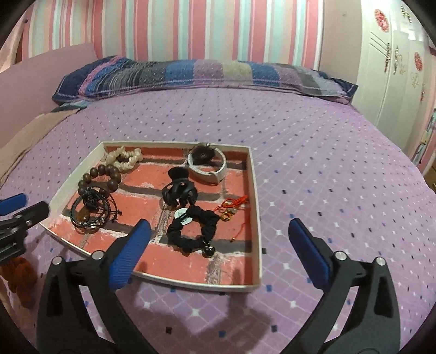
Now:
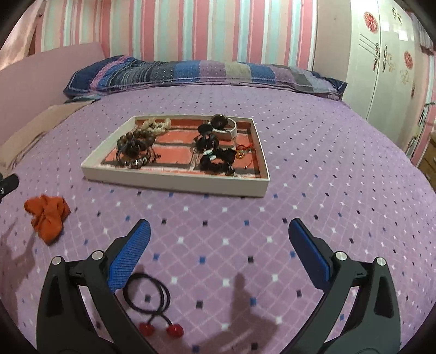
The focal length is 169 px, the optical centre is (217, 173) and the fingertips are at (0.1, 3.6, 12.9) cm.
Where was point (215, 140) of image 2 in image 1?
[191, 192]
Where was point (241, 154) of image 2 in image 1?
[229, 214]
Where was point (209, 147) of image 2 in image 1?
[183, 203]
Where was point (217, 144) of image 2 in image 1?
[194, 197]
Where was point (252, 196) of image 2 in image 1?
[235, 292]
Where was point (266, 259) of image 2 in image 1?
out of view
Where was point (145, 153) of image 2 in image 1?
[103, 210]
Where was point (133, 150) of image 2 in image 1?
[90, 205]
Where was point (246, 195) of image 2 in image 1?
[226, 291]
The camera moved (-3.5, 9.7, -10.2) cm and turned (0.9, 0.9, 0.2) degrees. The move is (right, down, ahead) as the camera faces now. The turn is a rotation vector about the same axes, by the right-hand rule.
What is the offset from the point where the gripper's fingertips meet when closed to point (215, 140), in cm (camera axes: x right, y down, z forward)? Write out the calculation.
Match in image 1: (191, 192)
Lens distortion: small
Corrected for the turn = (191, 192) rotated by (-0.9, -0.9, -0.2) degrees = (188, 195)
Disparity in y = 195 - 140 = 55 px
Pixels from centre = 195 - 173 = 22 px
Depth = (focal length * move down - pixels from centre * move ahead) / disparity = (169 * 9.7 - 22 * (-10.2)) / 55 = (1639.3 - (-224.4)) / 55 = 1863.7 / 55 = 33.9 cm
Right of the camera = (x - centre x) * depth / focal length = (215 - 217) * 33.9 / 169 = -0.4 cm
Down from the camera = (y - centre y) * depth / focal length = (140 - 173) * 33.9 / 169 = -6.6 cm
From the fingertips = (right, down, depth) - fingertips = (-0.4, -6.6, 33.9) - (0.1, 3.6, 12.9) = (-0.5, -10.2, 21.0) cm
Would the fingertips close on that exact spot? no
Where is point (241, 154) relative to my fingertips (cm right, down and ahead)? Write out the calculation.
Match in image 1: (229, 214)
Lens distortion: small
Corrected for the turn = (229, 214) rotated by (-0.9, -0.9, -0.2) degrees = (227, 217)
Disparity in y = 217 - 154 = 63 px
Pixels from centre = 217 - 173 = 44 px
Depth = (focal length * move down - pixels from centre * move ahead) / disparity = (169 * 9.7 - 44 * (-10.2)) / 63 = (1639.3 - (-448.8)) / 63 = 2088.1 / 63 = 33.1 cm
Right of the camera = (x - centre x) * depth / focal length = (241 - 217) * 33.1 / 169 = 4.7 cm
Down from the camera = (y - centre y) * depth / focal length = (154 - 173) * 33.1 / 169 = -3.7 cm
From the fingertips = (right, down, depth) - fingertips = (4.7, -3.7, 33.1) - (0.1, 3.6, 12.9) = (4.6, -7.3, 20.2) cm
Would the fingertips close on that exact spot? no
